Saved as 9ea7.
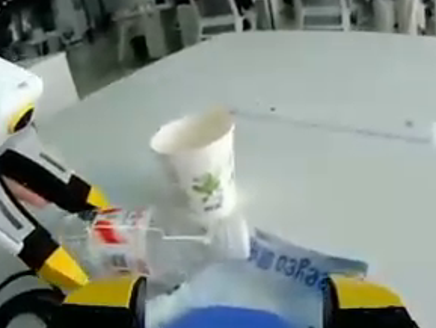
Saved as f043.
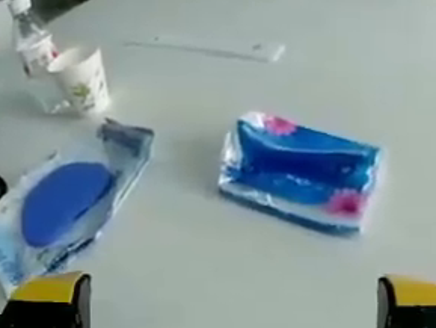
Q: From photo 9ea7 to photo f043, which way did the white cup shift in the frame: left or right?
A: left
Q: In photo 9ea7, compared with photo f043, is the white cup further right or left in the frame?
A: right
